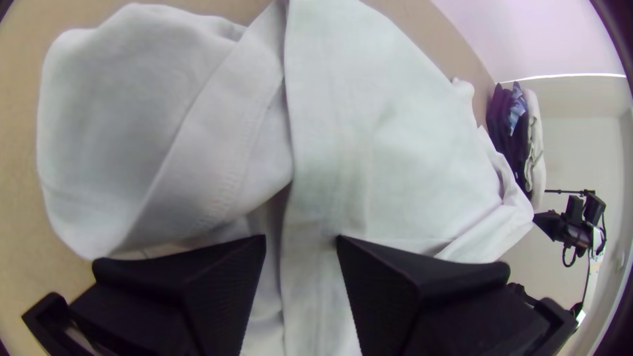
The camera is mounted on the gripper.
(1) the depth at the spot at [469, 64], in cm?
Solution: 33.0
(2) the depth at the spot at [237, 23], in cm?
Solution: 10.4
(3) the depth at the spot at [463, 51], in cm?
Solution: 32.0
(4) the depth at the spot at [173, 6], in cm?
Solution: 8.3
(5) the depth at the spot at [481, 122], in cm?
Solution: 34.4
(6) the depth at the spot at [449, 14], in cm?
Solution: 31.0
